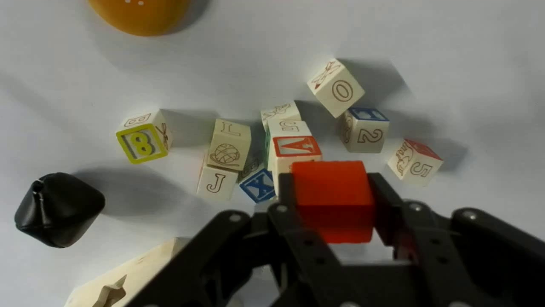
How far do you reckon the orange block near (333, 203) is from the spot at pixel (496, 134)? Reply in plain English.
distance from the orange block near (333, 203) to the spot at pixel (496, 134) is roughly 266 mm
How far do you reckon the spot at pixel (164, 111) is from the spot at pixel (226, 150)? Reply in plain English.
distance from the spot at pixel (164, 111) to the spot at pixel (226, 150) is roughly 65 mm
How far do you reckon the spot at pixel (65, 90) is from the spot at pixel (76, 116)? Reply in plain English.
distance from the spot at pixel (65, 90) to the spot at pixel (76, 116) is roughly 23 mm
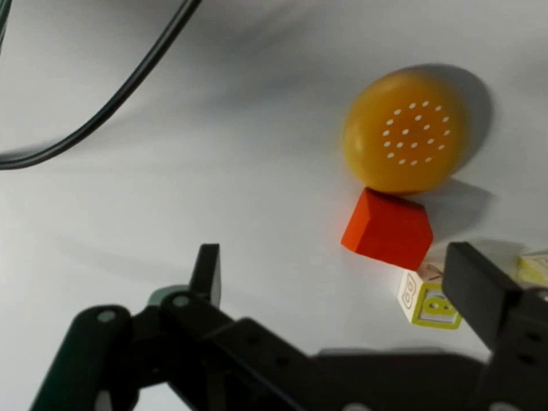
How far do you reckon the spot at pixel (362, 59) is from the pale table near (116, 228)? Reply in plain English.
distance from the spot at pixel (362, 59) to the pale table near (116, 228) is roughly 189 mm
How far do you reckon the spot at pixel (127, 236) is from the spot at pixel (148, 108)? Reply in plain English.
distance from the spot at pixel (127, 236) to the spot at pixel (148, 108) is roughly 88 mm
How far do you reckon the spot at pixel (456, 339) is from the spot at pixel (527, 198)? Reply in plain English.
distance from the spot at pixel (456, 339) to the spot at pixel (527, 198) is roughly 111 mm
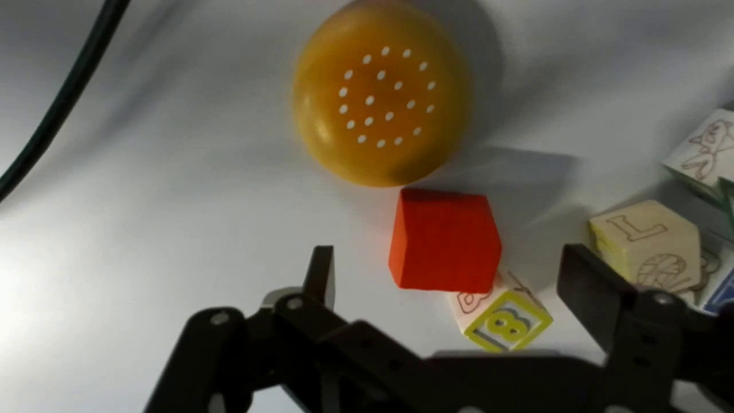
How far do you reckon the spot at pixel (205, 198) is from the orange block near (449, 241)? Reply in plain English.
distance from the spot at pixel (205, 198) to the orange block near (449, 241) is roughly 110 mm
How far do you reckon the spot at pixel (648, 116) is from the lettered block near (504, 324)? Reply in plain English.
distance from the spot at pixel (648, 116) to the lettered block near (504, 324) is roughly 112 mm
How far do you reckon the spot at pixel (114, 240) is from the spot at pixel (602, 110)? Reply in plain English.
distance from the spot at pixel (114, 240) to the spot at pixel (602, 110) is roughly 227 mm
